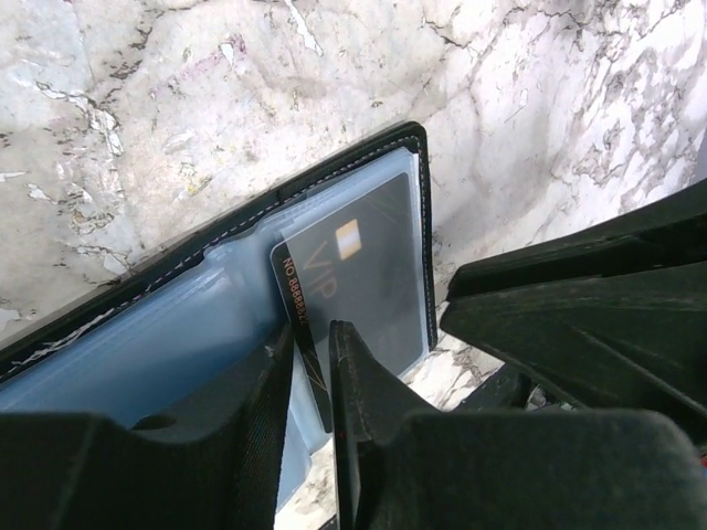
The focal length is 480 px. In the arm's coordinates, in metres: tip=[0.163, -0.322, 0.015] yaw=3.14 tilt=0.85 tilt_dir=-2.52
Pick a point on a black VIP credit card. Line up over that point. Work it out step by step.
Black VIP credit card: at (347, 269)
Where the gripper would land: (310, 330)
Gap right in the image ~ 0.015 m
Gap up in the image ~ 0.016 m
Image right, in the arm's axes = (cos(yaw), sin(yaw)) = (cos(3.14), sin(3.14)) = (-1.000, 0.002)
Image up, in the arm's axes = (-sin(yaw), cos(yaw)) = (-0.002, -1.000)
Move = gap right * image right + gap up * image up = 0.015 * (-1.000, 0.002) + 0.016 * (-0.002, -1.000) = (-0.015, -0.016) m
Goal = tip + move = (0.163, -0.322) + (-0.015, -0.016) = (0.148, -0.338) m
Length of the move = sqrt((-0.015)**2 + (-0.016)**2) = 0.022 m
Lined up before moving (within 0.02 m)? 0.022 >= 0.02, so no
